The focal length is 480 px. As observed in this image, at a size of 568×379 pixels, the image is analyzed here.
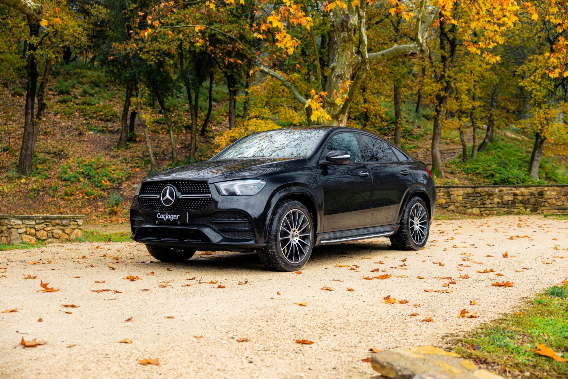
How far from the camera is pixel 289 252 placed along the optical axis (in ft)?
19.2

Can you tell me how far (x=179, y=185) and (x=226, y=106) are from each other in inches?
1115

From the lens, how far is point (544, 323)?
361 centimetres

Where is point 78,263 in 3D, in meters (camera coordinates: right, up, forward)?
(-2.94, -1.05, 6.91)

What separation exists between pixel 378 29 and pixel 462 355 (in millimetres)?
22799

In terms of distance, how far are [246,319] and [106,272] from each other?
9.51ft

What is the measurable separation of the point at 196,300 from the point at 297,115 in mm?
15244

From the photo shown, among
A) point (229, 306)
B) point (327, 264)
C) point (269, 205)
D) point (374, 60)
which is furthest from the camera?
point (374, 60)

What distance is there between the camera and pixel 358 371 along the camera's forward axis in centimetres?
276

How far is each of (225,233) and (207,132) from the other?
24.6 metres

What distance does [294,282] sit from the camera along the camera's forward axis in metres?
5.21

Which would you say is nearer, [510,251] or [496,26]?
[510,251]

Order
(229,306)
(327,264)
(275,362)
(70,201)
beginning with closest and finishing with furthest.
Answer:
(275,362) < (229,306) < (327,264) < (70,201)

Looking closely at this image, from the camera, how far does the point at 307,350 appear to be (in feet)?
10.1

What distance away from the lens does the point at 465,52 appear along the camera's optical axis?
24.8 metres

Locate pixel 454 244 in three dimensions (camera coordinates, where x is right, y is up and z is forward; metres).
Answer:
(3.18, -1.02, 8.98)

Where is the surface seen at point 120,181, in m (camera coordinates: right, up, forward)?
(-7.48, 0.36, 22.14)

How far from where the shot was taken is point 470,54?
2423 centimetres

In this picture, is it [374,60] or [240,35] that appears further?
[240,35]

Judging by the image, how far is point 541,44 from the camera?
30109 millimetres

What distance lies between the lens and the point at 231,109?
25062 mm

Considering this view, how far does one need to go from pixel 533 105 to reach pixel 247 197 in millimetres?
29659

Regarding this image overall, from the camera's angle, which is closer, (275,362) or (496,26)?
(275,362)
